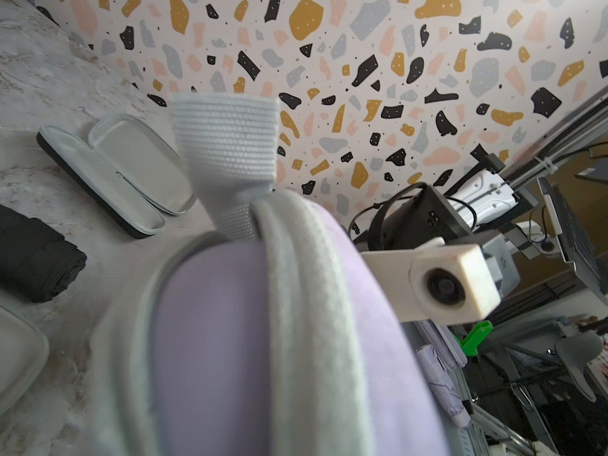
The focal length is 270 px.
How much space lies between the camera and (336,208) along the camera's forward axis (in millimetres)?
735

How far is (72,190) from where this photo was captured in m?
0.328

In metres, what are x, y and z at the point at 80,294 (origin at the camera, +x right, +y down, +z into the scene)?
(-0.245, 0.068, 0.269)

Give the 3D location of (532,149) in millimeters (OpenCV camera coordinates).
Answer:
(483, -154, 626)

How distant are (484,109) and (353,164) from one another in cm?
27.0

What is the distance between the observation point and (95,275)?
289 millimetres

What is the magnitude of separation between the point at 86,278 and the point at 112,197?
9.6 centimetres

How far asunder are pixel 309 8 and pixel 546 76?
0.458 metres

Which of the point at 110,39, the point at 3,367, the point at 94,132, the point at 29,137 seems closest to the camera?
the point at 3,367

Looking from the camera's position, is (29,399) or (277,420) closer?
(277,420)

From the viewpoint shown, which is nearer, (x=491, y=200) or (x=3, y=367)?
(x=3, y=367)

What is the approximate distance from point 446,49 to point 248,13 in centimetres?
37.8

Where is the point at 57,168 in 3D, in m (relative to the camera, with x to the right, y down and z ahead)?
(-0.328, -0.074, 0.330)

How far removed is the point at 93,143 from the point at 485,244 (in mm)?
480

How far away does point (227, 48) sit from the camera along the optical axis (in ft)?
1.810

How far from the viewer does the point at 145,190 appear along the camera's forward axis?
15.89 inches

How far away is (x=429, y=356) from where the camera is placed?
61.8 centimetres

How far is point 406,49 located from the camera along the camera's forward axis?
21.32 inches

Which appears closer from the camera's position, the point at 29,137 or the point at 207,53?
the point at 29,137

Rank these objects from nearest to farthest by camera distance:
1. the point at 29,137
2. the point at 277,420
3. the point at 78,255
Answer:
the point at 277,420, the point at 78,255, the point at 29,137

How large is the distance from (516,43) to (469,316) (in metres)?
0.603

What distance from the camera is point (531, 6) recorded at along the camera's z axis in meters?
0.506

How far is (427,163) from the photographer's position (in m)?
0.658
